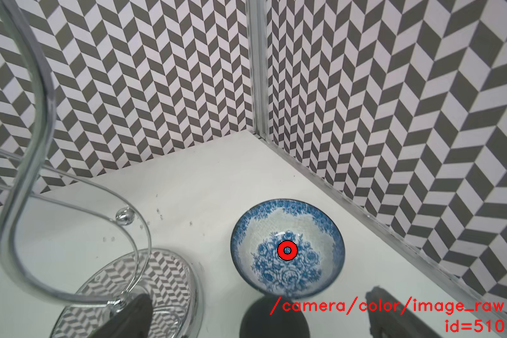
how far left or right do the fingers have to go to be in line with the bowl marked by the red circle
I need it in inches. Close to 1.9 inches right.
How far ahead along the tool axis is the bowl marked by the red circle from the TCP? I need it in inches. 5.5 inches.
